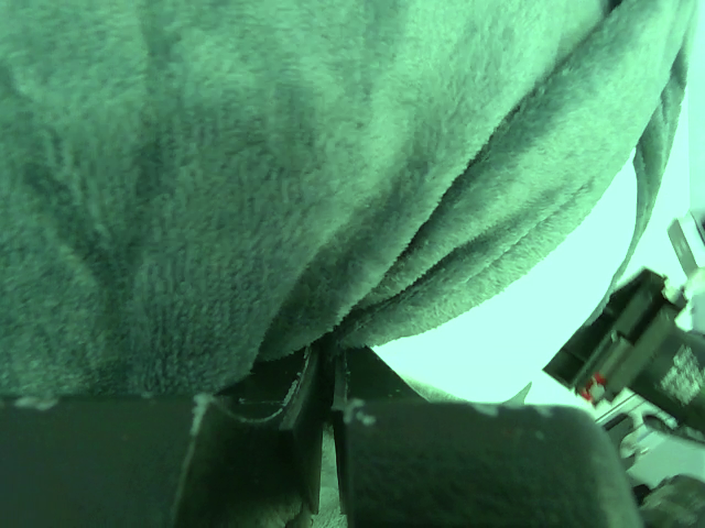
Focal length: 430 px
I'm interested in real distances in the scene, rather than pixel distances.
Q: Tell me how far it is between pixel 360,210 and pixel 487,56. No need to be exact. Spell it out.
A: five centimetres
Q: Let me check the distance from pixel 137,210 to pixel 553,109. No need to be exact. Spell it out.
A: ten centimetres
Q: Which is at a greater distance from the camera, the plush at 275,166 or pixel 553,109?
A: pixel 553,109
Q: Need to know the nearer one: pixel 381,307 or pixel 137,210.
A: pixel 137,210
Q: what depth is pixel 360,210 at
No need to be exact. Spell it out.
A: nine centimetres
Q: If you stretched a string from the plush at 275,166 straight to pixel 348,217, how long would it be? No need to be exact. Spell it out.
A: two centimetres
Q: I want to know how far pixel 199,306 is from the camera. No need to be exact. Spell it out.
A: eight centimetres
